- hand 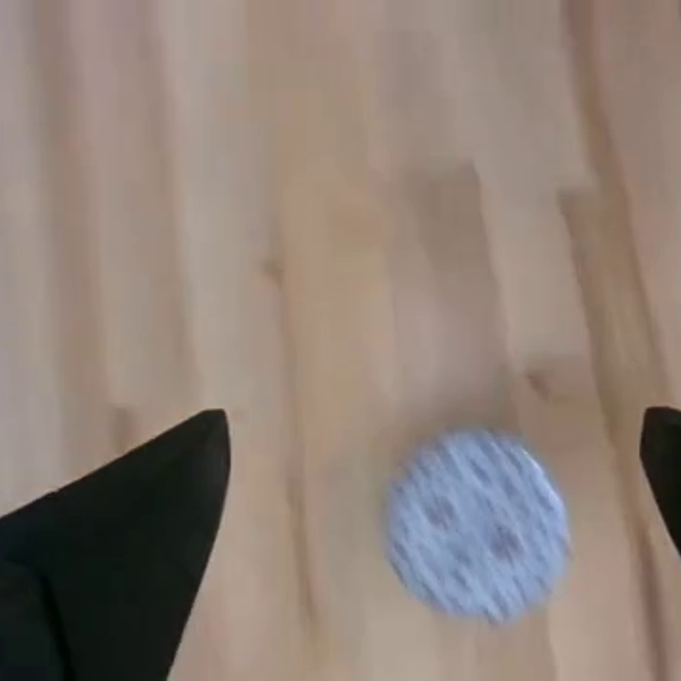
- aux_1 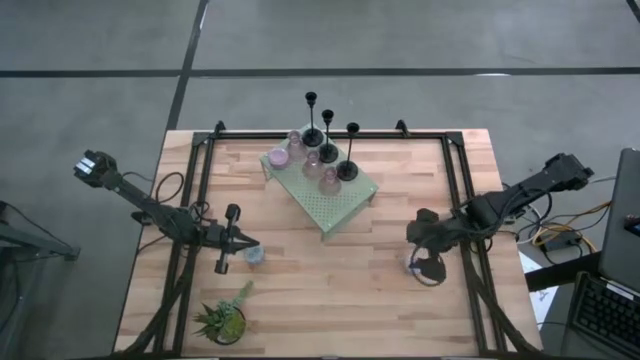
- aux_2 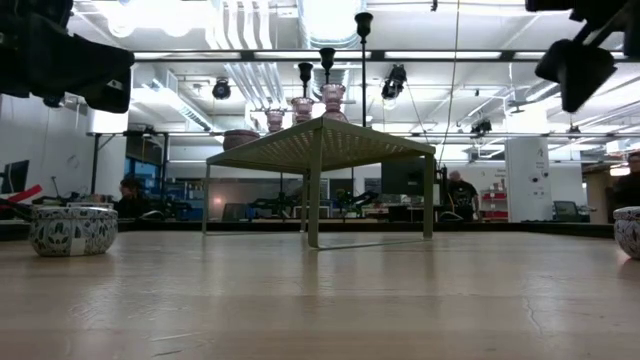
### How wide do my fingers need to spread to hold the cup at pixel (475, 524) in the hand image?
6.2 centimeters

